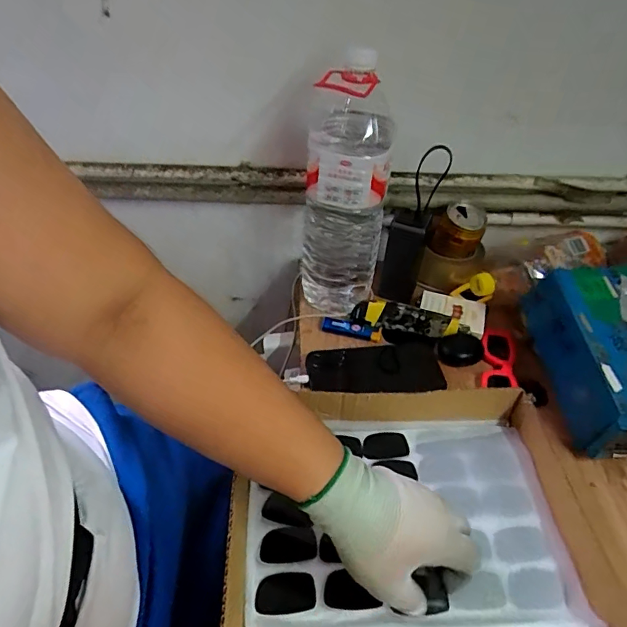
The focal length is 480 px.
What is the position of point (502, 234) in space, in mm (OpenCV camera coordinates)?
(314, -131, 791)

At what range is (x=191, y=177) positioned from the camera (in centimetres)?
66.8

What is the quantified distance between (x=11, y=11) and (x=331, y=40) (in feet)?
1.258

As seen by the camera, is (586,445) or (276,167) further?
(276,167)

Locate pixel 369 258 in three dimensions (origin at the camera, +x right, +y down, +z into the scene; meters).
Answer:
(0.074, -0.072, 0.626)

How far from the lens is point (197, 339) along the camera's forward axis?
1.140ft

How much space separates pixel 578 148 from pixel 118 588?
0.822m

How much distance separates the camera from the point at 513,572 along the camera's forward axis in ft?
1.393

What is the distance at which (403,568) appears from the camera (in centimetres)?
34.8

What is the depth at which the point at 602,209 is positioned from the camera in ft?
2.440

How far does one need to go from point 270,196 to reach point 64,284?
0.441 meters

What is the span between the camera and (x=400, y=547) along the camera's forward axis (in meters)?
0.348

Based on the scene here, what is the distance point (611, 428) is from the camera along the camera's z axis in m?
0.484

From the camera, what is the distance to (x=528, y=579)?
16.53 inches

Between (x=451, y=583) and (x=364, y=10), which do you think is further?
(x=364, y=10)

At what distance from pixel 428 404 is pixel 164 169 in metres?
0.466

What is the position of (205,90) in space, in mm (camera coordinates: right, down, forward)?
(-135, -280, 596)

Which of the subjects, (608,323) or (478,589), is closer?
(478,589)

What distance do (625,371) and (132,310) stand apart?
480 mm

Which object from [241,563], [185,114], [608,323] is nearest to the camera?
[241,563]

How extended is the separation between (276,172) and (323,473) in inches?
17.86

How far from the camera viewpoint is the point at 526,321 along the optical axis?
64.7cm

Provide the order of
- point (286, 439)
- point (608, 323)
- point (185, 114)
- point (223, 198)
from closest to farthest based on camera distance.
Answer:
point (286, 439) → point (608, 323) → point (185, 114) → point (223, 198)
